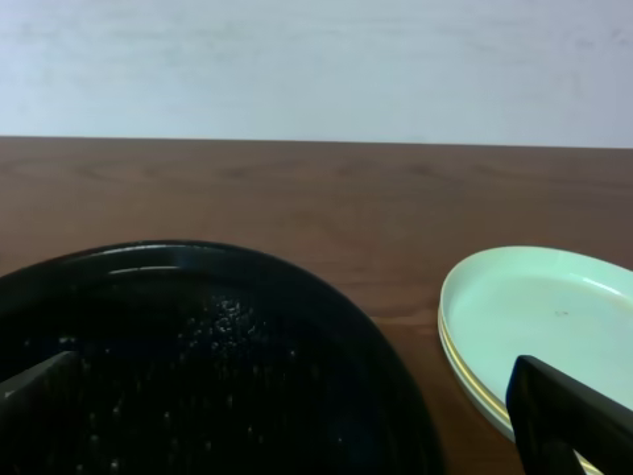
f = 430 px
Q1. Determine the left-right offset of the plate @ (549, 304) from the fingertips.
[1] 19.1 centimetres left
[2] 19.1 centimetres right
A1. 2

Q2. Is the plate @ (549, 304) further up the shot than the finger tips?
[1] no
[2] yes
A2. 2

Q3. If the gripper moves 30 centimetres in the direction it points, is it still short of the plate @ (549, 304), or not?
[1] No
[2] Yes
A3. 1

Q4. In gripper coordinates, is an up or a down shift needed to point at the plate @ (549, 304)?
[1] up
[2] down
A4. 2

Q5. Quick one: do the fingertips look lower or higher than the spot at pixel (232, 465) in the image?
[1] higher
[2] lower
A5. 1

